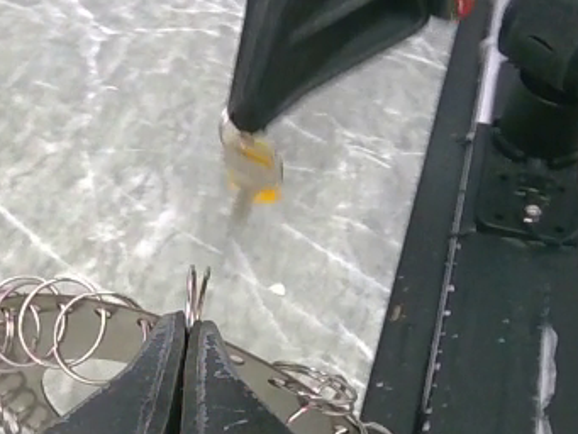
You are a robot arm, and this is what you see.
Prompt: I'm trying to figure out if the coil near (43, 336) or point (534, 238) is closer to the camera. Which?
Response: coil near (43, 336)

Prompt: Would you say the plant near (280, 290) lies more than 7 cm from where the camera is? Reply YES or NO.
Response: no plant visible

